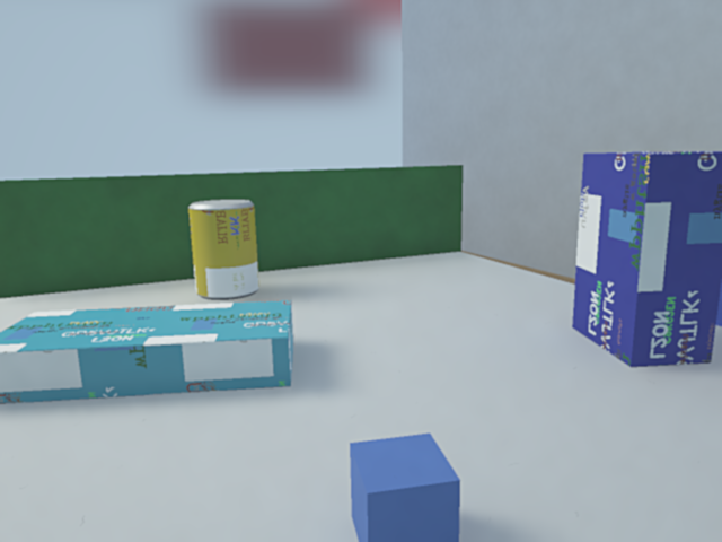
the block seen at (404, 491) camera distance:
20.9 cm.
the box seen at (650, 255) range from camera:
39.3 cm.
closer one (point (626, 357), the can seen at (223, 248)):
Point (626, 357).
distance from camera to point (451, 286):
66.9 cm.
excess range of point (120, 269) relative to point (665, 359):
30.2 cm.
far object point (709, 335) vs point (501, 281):
Point (501, 281).
